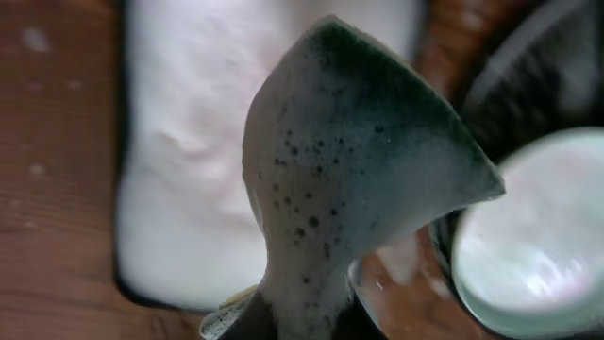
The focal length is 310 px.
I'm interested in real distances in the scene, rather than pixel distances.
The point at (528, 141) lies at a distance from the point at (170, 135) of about 27.7 centimetres.
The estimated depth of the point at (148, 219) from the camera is 21.7 centimetres.
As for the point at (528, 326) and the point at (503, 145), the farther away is the point at (528, 326).
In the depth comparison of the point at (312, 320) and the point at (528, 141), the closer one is the point at (312, 320).
